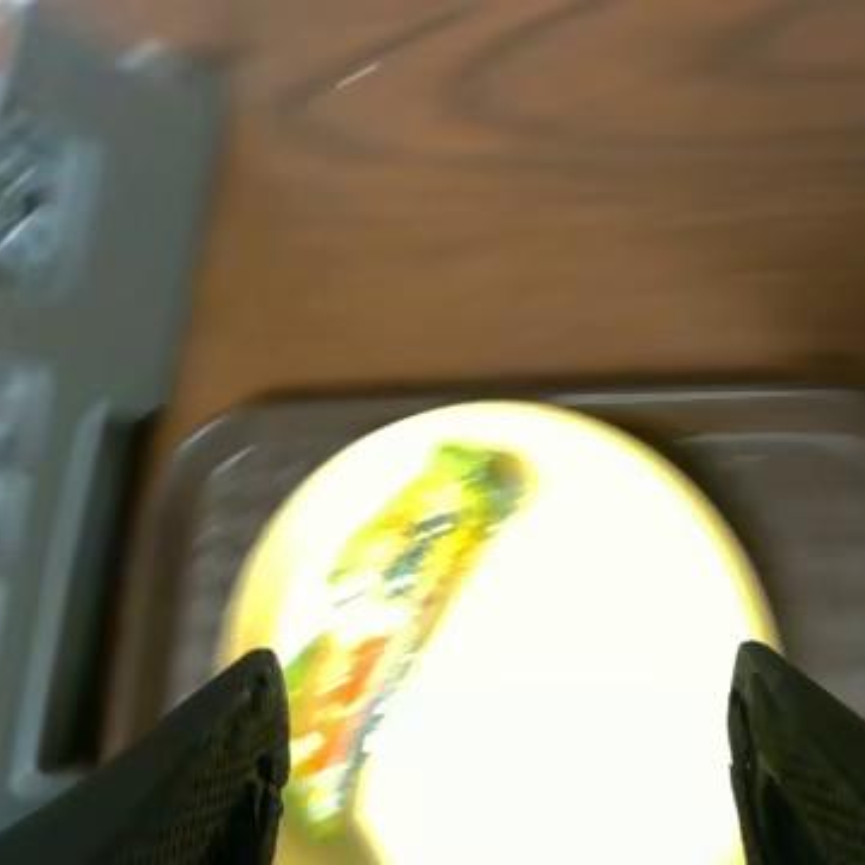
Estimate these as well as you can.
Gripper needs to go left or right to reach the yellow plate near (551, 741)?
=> Right.
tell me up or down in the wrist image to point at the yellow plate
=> Down.
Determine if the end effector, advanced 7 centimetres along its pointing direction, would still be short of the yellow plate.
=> Yes.
